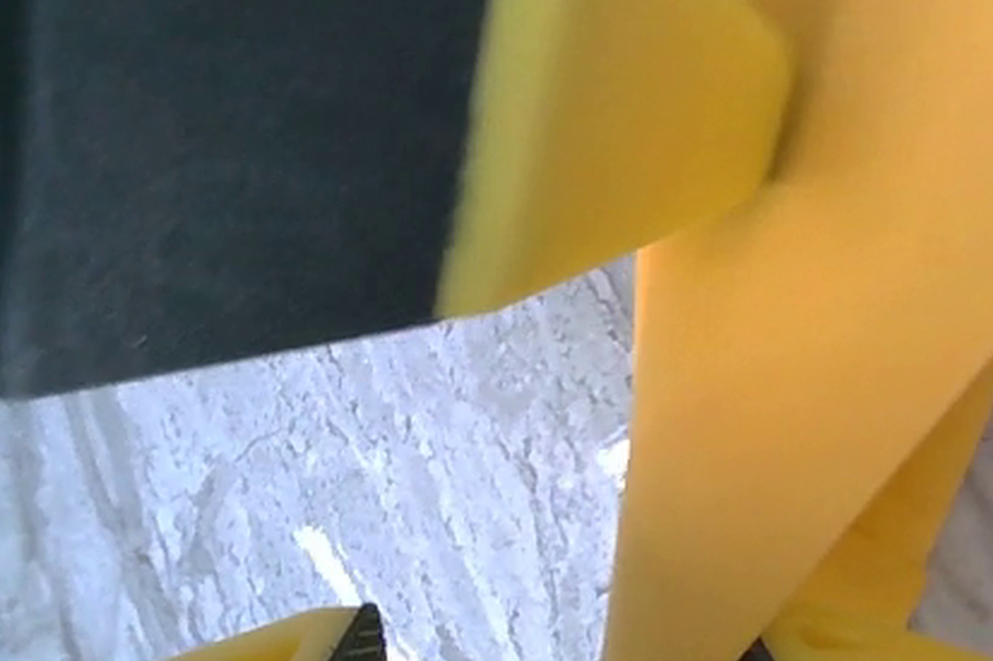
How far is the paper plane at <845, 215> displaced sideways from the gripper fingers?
right: 2.9cm

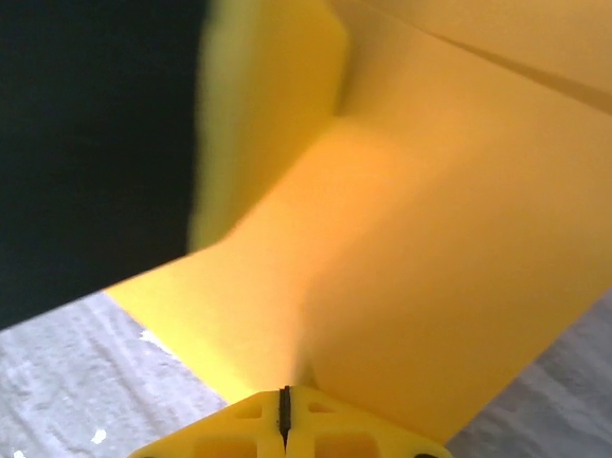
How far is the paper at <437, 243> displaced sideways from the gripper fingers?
right: 2.6cm

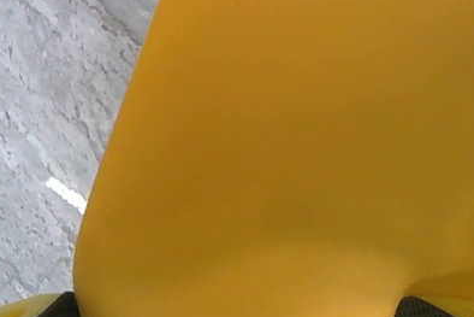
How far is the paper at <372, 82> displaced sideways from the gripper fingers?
right: 2.0cm

